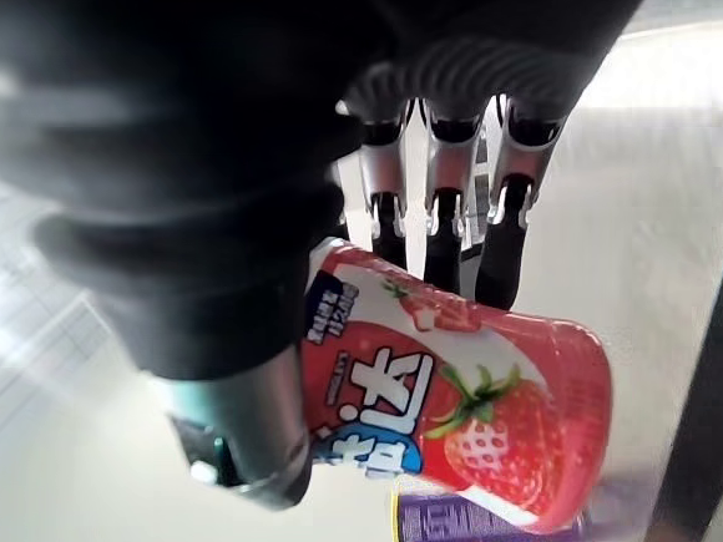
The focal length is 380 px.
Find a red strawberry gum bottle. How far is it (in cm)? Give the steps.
Pixel: (483, 400)
Edges: (417, 474), (474, 304)
Span in the image = sqrt((474 - 417)**2 + (474 - 304)**2) = 179 px
True span ~ 4.8 cm
Depth = focal length * true span / span in the image = 380 * 4.8 / 179 = 10.2 cm
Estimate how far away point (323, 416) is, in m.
0.094
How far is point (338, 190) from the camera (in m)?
0.066
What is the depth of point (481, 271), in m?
0.151
